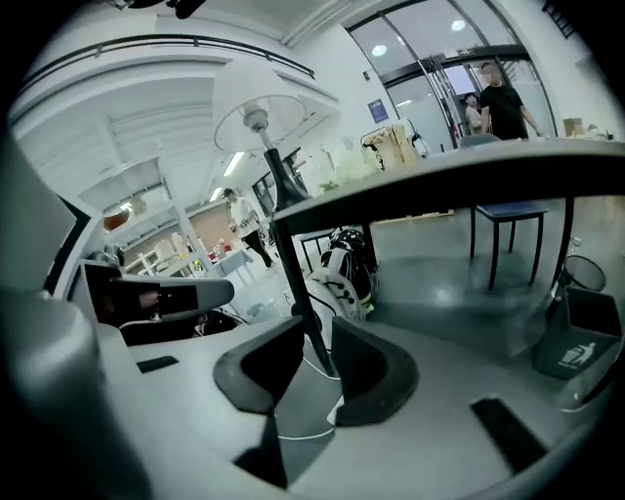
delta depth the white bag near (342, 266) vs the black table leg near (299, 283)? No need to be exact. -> 31 centimetres
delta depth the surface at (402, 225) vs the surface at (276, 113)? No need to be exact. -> 150 centimetres
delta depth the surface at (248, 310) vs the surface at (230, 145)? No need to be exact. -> 111 centimetres
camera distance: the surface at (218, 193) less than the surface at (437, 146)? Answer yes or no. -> No
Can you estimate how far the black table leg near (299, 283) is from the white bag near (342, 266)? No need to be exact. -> 36 centimetres
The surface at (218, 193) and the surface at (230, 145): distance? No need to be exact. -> 545 centimetres
